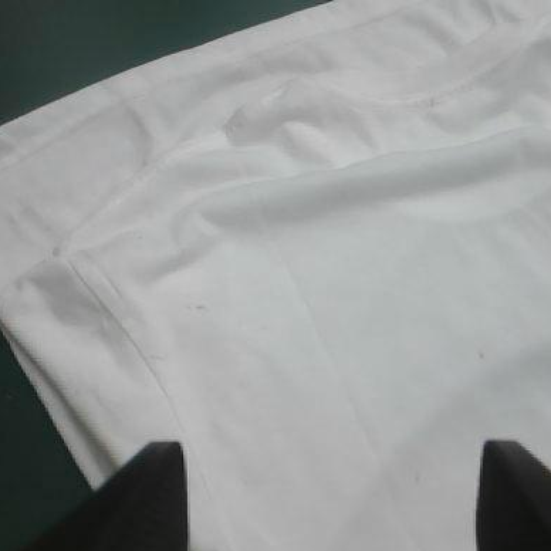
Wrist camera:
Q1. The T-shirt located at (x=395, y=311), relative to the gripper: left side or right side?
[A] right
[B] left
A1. [A] right

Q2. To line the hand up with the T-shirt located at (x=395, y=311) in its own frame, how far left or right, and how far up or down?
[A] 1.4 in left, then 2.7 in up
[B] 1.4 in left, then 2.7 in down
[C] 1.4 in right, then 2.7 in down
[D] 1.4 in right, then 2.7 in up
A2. [C] 1.4 in right, then 2.7 in down

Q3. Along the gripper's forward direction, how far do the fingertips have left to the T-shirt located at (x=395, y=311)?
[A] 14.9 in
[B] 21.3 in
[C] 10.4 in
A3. [C] 10.4 in

